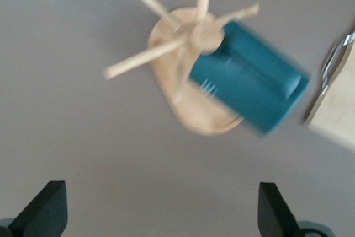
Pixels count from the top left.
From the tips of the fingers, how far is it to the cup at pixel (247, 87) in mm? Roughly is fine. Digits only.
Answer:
158
